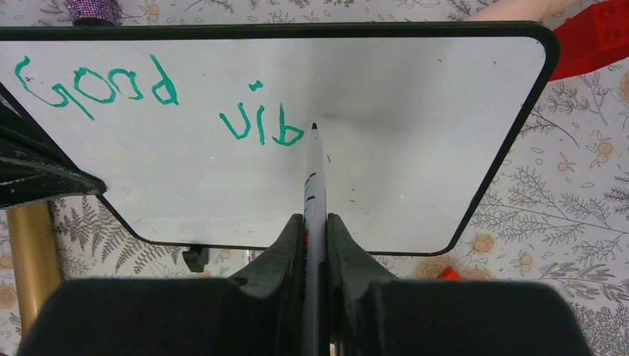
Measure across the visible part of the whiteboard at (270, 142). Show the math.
True span ≈ 29.3 cm
Edge pixels: (55, 142), (510, 142)
Apparent span = 510 − 55 = 455 px
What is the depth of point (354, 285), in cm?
7.1
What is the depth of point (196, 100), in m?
0.179
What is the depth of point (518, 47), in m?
0.146
